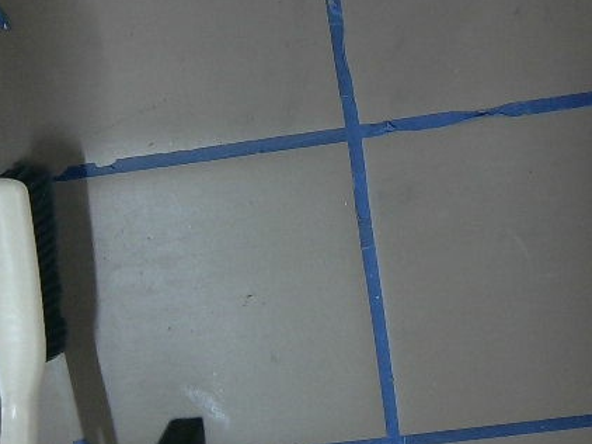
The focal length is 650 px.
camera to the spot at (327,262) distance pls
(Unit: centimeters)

Roughly 48.3 centimeters from the viewpoint.

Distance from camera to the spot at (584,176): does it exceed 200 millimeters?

Yes

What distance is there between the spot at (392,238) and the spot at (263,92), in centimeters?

Straight line: 14.0 centimeters.

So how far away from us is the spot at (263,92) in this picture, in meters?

The spot at (263,92) sits about 0.464 meters away.

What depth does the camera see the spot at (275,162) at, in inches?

It's about 18.6 inches away.

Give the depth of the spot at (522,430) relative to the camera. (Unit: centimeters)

About 48.9 centimeters from the camera.

